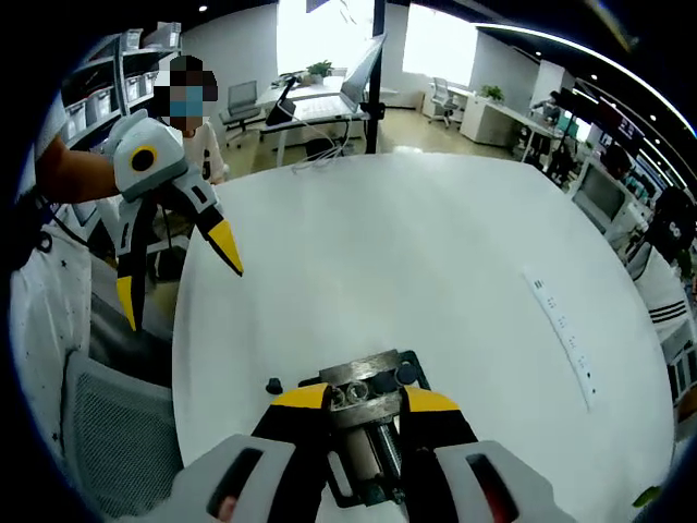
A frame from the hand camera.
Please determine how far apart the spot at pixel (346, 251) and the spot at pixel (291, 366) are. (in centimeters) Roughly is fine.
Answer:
19 cm.
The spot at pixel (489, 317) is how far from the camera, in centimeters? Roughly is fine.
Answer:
29 cm.
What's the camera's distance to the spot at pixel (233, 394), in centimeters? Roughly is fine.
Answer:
21 cm.
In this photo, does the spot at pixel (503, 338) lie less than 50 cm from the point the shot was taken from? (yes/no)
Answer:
Yes.
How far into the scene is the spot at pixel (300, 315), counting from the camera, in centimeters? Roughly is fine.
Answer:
28 cm.
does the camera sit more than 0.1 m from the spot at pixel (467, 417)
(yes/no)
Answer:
Yes.
